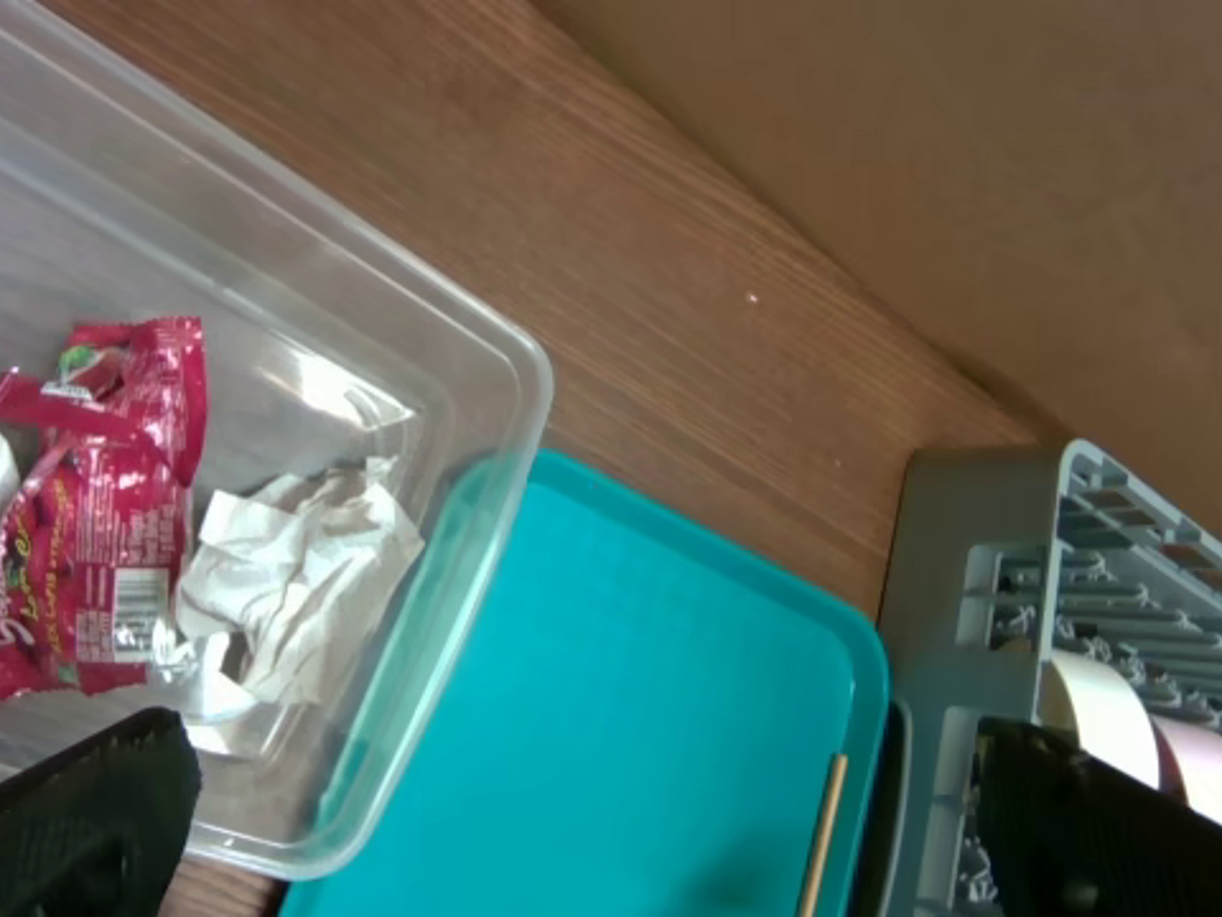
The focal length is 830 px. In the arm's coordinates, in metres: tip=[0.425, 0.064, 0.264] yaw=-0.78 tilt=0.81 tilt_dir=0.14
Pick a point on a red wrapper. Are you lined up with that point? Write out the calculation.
Red wrapper: pixel (92, 538)
Going straight down, the gripper lands at: (226, 638)
Offset right in the image ≈ -0.046 m
Offset up in the image ≈ 0.035 m
Image right, in the arm's axes = (cos(yaw), sin(yaw)) = (cos(-0.78), sin(-0.78)) = (0.711, -0.703)
Image up, in the arm's axes = (-sin(yaw), cos(yaw)) = (0.703, 0.711)
Move = offset right × image right + offset up × image up = -0.046 × (0.711, -0.703) + 0.035 × (0.703, 0.711) = (-0.008, 0.057) m
Goal = tip + move = (0.425, 0.064) + (-0.008, 0.057) = (0.417, 0.121) m
Length of the move = √((-0.008)² + 0.057²) = 0.058 m
Lined up (within 0.02 m)? 0.058 ≥ 0.02, so no
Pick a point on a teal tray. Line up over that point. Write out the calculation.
Teal tray: pixel (670, 678)
Going straight down, the gripper lands at: (226, 638)
Offset right in the image ≈ 0.220 m
Offset up in the image ≈ -0.025 m
Image right, in the arm's axes = (cos(yaw), sin(yaw)) = (cos(-0.78), sin(-0.78)) = (0.711, -0.703)
Image up, in the arm's axes = (-sin(yaw), cos(yaw)) = (0.703, 0.711)
Move = offset right × image right + offset up × image up = 0.220 × (0.711, -0.703) + (-0.025) × (0.703, 0.711) = (0.139, -0.172) m
Goal = tip + move = (0.425, 0.064) + (0.139, -0.172) = (0.564, -0.108) m
Length of the move = √(0.139² + (-0.172)²) = 0.221 m
Lined up already (within 0.02 m)? 0.221 ≥ 0.02, so no
